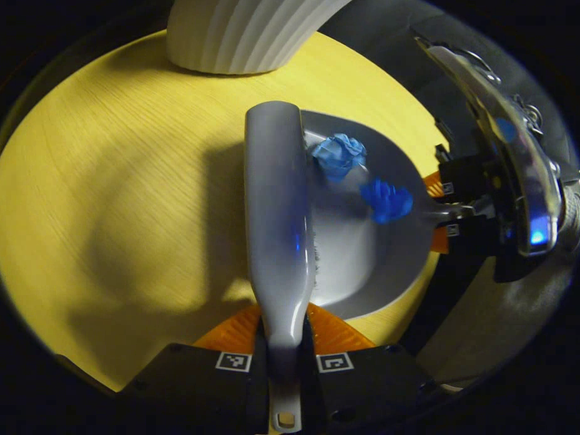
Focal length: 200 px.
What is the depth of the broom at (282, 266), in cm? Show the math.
Physical size ≈ 3.0 cm
Edges: (249, 268), (312, 266)
Apparent size = √((312 - 249)² + (268 - 266)²) = 63 px
Depth = focal length × physical size / apparent size = 200 × 3.0 / 63 = 9.5 cm
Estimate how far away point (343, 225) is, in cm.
19.2
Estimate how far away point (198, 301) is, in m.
0.14
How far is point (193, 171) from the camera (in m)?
0.16
